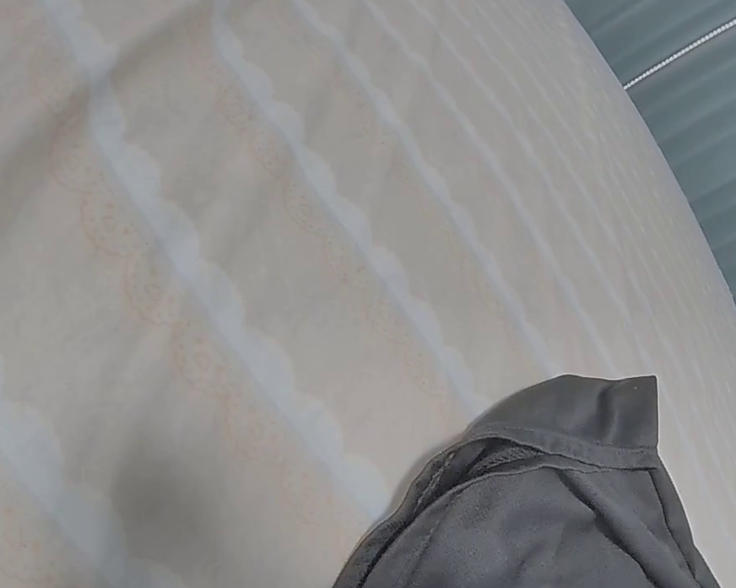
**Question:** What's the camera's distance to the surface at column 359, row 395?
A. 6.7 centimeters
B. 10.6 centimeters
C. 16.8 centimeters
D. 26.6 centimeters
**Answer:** C

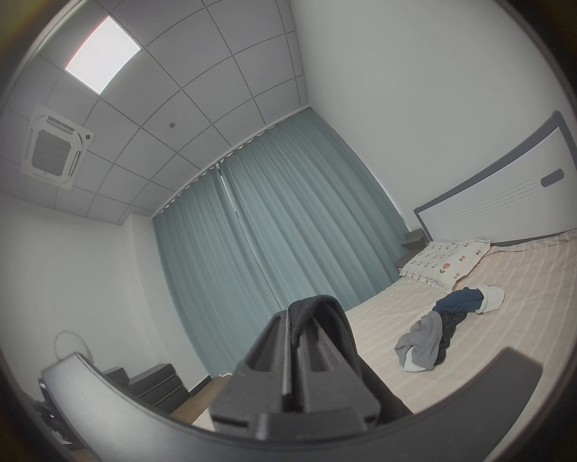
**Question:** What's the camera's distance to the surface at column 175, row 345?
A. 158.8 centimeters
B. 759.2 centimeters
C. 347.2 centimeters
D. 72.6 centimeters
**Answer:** A

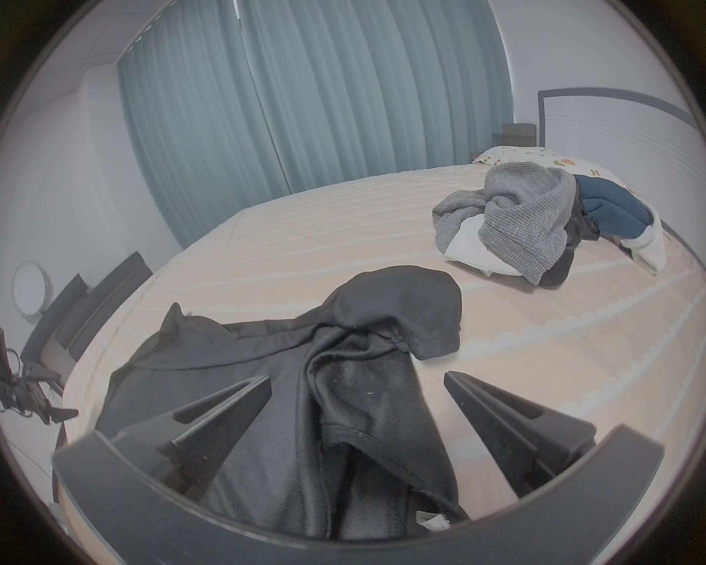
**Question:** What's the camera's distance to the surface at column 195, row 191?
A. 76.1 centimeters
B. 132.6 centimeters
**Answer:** B

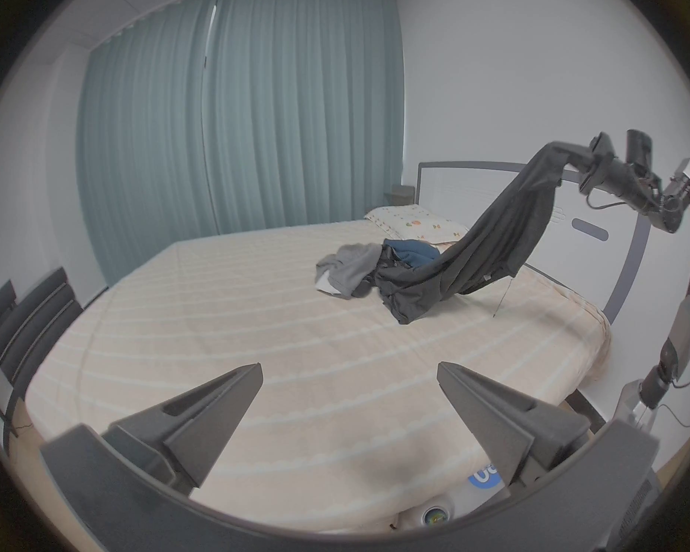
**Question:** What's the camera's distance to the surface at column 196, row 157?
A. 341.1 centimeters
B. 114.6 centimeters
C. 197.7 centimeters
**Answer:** B

